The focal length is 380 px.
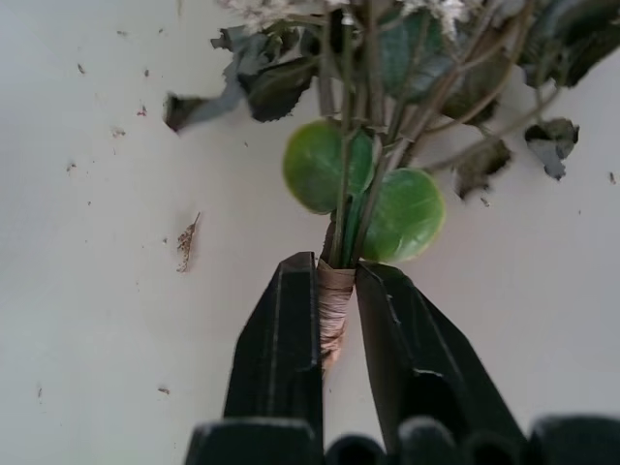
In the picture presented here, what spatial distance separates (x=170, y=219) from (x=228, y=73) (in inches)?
2.27

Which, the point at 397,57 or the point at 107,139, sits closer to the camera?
the point at 397,57

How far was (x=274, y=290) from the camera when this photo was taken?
8.1 centimetres

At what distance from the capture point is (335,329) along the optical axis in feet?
0.340

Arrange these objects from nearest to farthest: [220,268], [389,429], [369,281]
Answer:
1. [389,429]
2. [369,281]
3. [220,268]

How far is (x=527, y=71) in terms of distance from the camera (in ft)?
0.375

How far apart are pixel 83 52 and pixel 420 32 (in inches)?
5.15

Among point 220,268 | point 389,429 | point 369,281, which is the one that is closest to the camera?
point 389,429

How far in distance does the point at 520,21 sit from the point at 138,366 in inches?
6.33

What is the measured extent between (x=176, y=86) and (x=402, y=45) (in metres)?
0.090

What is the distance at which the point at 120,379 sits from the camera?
5.47 inches

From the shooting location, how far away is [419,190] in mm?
95

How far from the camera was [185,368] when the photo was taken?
0.138 m

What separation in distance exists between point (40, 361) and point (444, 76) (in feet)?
0.541

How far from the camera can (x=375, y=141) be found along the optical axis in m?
0.093

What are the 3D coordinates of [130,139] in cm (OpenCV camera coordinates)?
(-6.7, -3.4, 14.4)

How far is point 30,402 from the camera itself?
140 millimetres

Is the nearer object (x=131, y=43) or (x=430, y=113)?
(x=430, y=113)

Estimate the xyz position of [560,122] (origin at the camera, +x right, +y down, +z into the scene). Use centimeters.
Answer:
(8.2, -3.5, 12.3)

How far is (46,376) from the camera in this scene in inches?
5.52

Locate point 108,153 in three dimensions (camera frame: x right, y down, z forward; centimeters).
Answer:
(-7.5, -2.9, 14.5)

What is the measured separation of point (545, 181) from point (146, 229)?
0.144m

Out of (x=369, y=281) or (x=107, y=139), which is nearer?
(x=369, y=281)
